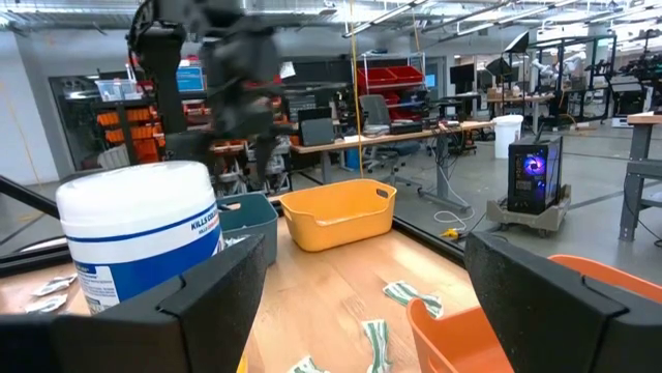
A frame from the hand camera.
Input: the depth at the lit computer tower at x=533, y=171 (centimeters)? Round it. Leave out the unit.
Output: 228
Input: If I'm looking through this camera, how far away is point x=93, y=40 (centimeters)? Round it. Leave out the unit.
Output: 449
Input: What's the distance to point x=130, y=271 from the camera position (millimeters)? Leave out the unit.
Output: 221
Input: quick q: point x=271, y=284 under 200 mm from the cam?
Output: Nope.
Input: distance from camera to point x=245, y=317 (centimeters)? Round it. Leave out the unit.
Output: 9
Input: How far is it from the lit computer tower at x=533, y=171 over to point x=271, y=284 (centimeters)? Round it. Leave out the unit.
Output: 232
